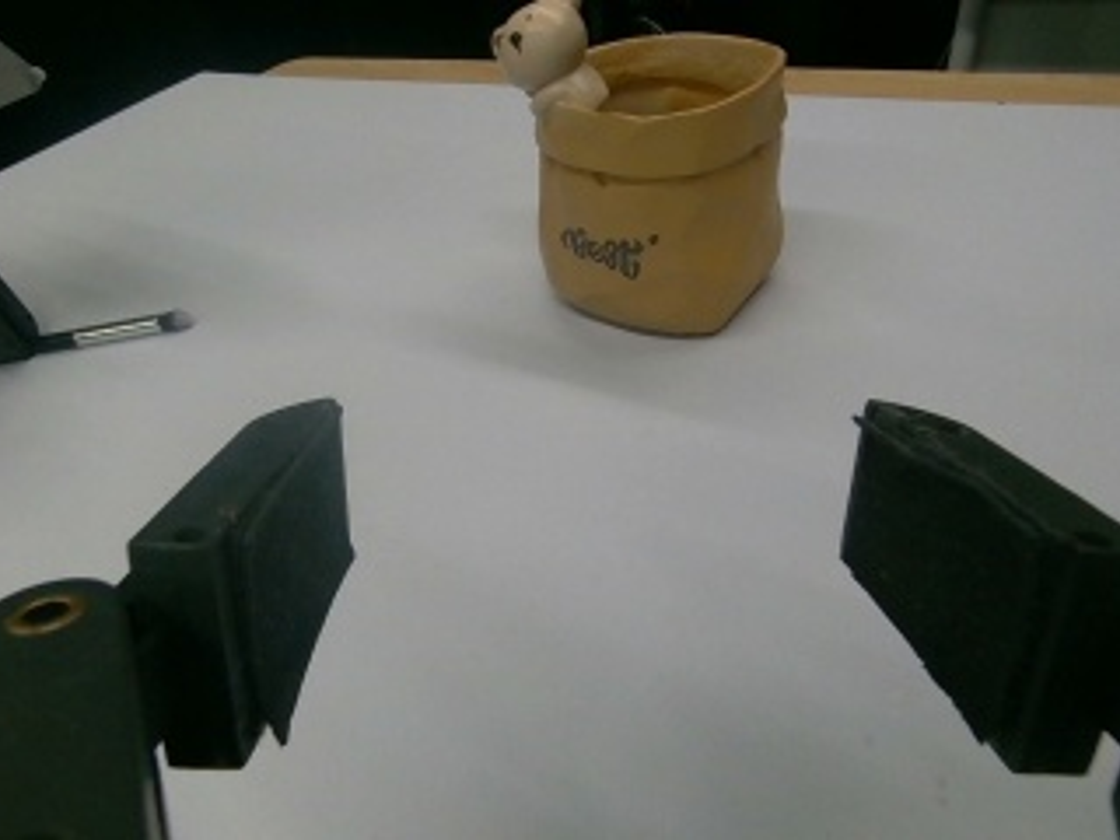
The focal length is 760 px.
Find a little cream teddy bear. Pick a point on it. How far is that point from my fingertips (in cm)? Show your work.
Where the fingertips would meet: at (590, 463), depth: about 11.2 cm
Little cream teddy bear: at (540, 43), depth: about 22.0 cm
Ahead = object depth - fingertip depth = 22.0 - 11.2 = 10.8 cm
Right of the fingertips: about -0.6 cm
Down from the fingertips: about -11.6 cm
Total distance = sqrt(ahead^2 + right^2 + down^2) = sqrt(10.8^2 + (-0.6)^2 + (-11.6)^2) = 15.9 cm
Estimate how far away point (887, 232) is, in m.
0.286
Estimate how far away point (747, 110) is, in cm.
21.1
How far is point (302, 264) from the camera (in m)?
0.351
